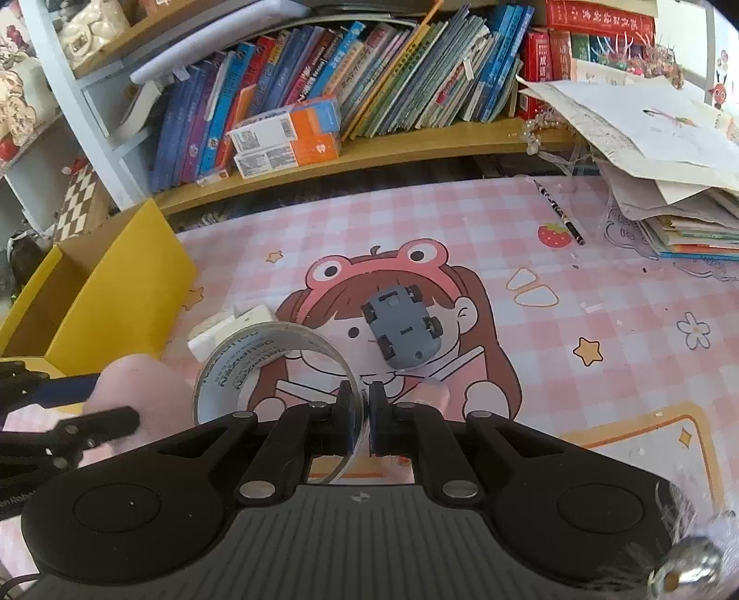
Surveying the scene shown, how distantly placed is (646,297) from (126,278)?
491 millimetres

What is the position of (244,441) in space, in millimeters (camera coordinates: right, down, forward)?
(-29, 34, 79)

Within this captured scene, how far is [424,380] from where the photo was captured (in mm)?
238

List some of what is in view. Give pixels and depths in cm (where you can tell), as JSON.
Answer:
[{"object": "grey toy car", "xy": [402, 323], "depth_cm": 22.9}, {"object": "pencil", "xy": [559, 213], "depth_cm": 32.2}, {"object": "clear tape roll", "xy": [258, 351]}]

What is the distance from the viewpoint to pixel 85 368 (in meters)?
0.219

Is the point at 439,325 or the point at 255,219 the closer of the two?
the point at 439,325

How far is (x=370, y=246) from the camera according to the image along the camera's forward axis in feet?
1.169

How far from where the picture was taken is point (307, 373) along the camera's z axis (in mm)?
271

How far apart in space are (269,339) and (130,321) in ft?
0.738

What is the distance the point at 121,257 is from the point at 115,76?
1.409 ft

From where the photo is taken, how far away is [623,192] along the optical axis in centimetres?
24.7

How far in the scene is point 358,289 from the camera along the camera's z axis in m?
0.319

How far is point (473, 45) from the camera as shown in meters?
0.338

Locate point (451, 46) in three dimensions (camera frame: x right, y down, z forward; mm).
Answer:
(121, -340, 341)

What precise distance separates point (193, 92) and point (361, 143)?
27.4 centimetres

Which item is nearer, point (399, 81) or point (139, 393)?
point (139, 393)

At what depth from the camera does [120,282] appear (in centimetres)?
27.3

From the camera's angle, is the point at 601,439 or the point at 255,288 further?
the point at 255,288
